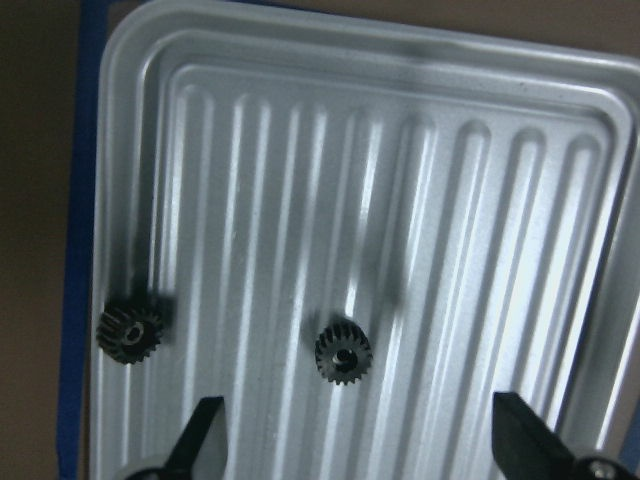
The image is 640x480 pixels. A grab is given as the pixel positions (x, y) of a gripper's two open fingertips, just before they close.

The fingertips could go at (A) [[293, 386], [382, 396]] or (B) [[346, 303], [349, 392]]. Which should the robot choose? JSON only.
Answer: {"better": "B", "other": "slips"}

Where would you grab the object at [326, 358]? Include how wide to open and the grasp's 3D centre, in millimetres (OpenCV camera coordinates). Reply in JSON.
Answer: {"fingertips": [[287, 350], [398, 347]], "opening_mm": 44, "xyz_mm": [8, 43, 185]}

